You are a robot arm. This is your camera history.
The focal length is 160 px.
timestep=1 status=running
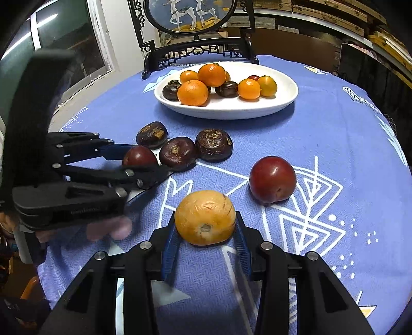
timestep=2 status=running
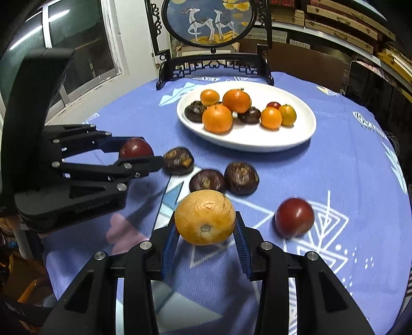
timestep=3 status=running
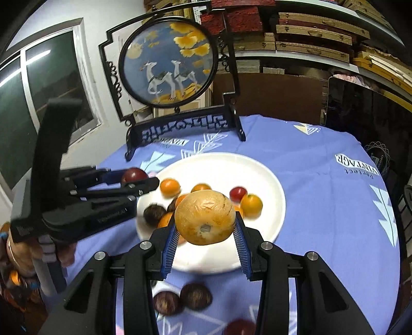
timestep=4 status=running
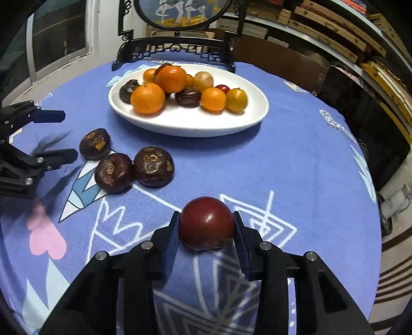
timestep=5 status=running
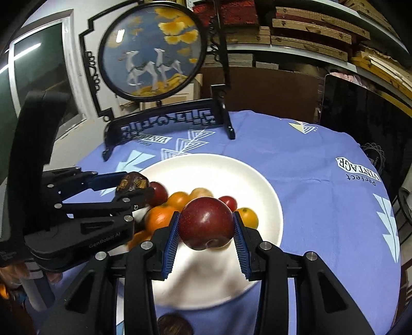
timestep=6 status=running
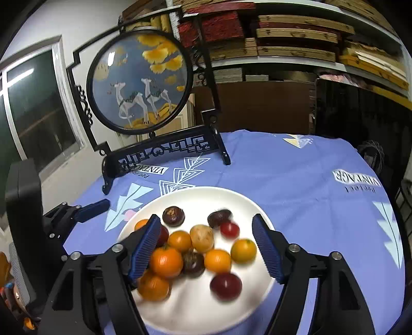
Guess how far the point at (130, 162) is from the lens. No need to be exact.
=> 45 centimetres
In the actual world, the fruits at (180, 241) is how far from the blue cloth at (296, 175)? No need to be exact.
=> 28 centimetres
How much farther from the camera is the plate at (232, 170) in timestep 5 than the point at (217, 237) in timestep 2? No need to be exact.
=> 18 centimetres
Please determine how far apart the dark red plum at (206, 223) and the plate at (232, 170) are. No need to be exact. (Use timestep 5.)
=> 19 centimetres
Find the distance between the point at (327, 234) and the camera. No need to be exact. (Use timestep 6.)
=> 19 centimetres
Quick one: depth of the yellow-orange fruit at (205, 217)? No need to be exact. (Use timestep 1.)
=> 10 centimetres
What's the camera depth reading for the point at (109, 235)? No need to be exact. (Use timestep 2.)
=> 15 centimetres
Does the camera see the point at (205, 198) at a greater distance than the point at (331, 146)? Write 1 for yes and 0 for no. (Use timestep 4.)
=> 0
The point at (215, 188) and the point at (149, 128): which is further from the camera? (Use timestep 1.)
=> the point at (149, 128)
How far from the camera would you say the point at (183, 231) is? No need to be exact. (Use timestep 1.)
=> 10 centimetres
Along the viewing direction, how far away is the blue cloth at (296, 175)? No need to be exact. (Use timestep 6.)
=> 32 centimetres
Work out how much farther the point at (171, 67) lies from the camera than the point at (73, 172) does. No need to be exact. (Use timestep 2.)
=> 38 centimetres
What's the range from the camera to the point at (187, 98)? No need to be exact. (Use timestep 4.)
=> 21 centimetres
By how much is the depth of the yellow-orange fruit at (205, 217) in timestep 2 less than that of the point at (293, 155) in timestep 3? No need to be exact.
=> 27 centimetres
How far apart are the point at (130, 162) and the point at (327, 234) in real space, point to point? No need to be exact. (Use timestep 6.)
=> 53 centimetres
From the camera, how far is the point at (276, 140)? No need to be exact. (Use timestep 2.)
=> 22 centimetres
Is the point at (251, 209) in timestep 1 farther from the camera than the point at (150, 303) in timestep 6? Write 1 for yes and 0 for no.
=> 0
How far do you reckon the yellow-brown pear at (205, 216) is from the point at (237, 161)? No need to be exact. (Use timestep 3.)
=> 25 centimetres
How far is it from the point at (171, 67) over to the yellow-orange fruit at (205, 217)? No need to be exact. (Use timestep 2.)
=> 57 centimetres
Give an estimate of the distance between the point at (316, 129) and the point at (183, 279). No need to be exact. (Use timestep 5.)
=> 53 centimetres
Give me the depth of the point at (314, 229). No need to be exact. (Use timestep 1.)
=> 11 centimetres
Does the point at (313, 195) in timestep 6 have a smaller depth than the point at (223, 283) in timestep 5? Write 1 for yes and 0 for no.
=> 0
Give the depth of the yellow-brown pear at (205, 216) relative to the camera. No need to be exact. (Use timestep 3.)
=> 9 centimetres
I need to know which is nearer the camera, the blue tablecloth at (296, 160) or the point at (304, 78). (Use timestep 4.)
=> the blue tablecloth at (296, 160)
